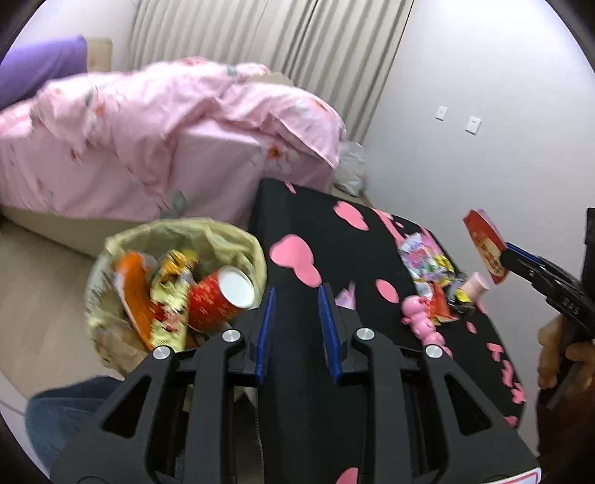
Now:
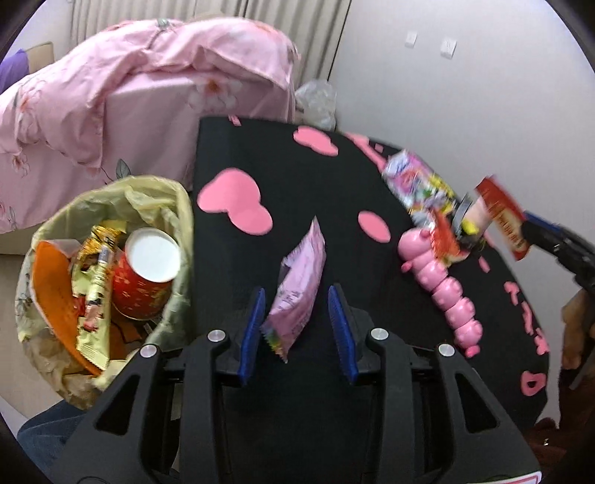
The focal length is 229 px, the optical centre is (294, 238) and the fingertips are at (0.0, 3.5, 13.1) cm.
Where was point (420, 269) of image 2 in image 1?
[416, 324]
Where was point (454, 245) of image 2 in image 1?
[446, 310]
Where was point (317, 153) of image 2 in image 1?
[352, 227]
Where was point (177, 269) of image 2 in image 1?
[252, 301]
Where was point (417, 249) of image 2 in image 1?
[415, 309]
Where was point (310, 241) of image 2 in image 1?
[344, 296]
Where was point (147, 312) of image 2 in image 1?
[213, 327]
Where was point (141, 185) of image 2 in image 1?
[219, 229]
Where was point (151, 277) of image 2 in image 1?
[235, 303]
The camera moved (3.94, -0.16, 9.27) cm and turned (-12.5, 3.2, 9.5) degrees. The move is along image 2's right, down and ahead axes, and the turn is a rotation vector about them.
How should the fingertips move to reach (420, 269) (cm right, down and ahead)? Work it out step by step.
In image 1: (416, 324)
Lens distortion: too large to triangulate
Estimated depth ≈ 19.4 cm
Right of the camera ≈ 12.1 cm
Down from the camera ≈ 3.0 cm
Offset = (right, down, depth) - fingertips = (12.1, 3.0, 19.4) - (0.0, 3.5, 13.1) = (12.1, -0.5, 6.3) cm
Between the fingers? no
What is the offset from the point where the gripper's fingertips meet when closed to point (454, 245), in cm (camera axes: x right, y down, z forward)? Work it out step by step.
In image 1: (446, 310)
Lens distortion: too large to triangulate
Estimated depth ≈ 23.8 cm
Right of the camera ≈ 20.2 cm
Down from the camera ≈ 1.0 cm
Offset = (right, down, depth) - fingertips = (20.2, 1.0, 23.8) - (0.0, 3.5, 13.1) = (20.2, -2.5, 10.7) cm
Between the fingers? no
